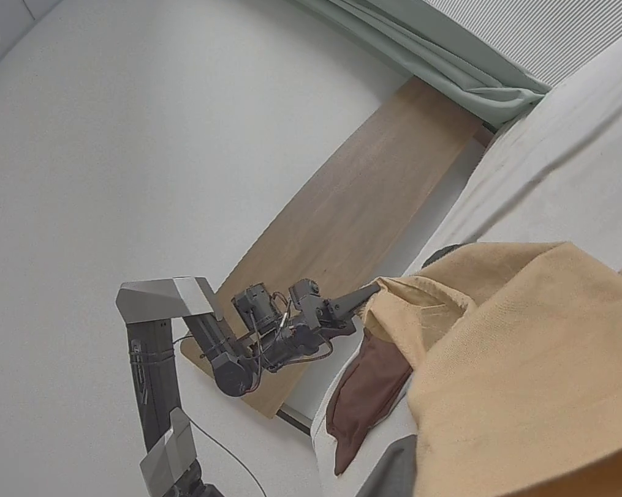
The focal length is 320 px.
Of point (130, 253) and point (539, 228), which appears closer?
point (539, 228)

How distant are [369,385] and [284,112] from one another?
1.14 metres

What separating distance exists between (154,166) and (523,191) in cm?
130.4

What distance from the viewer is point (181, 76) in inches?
53.73

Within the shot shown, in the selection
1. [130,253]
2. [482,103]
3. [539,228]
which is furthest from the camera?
[130,253]

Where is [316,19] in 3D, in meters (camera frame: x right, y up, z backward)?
(-0.044, 1.129, -1.430)

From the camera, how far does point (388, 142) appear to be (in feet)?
4.04

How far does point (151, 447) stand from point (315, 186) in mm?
945

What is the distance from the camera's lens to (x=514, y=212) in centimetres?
53.3

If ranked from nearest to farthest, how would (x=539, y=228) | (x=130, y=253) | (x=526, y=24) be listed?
(x=539, y=228) → (x=526, y=24) → (x=130, y=253)

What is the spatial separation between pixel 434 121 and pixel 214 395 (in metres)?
1.38

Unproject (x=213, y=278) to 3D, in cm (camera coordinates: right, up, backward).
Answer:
(-35.2, -10.3, -117.1)

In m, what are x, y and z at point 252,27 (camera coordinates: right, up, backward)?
(-0.340, 1.042, -1.416)

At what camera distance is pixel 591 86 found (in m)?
0.55

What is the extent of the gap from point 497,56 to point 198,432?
176.4 cm

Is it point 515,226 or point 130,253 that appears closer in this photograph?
point 515,226

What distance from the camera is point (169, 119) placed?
132.2 cm

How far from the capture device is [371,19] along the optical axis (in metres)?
1.17

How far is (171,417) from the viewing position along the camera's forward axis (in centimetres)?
52.8

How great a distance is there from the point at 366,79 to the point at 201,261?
103.2 centimetres

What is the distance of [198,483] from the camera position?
49.0 centimetres

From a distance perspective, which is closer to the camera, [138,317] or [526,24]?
[138,317]

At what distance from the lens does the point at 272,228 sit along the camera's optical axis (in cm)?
115.7
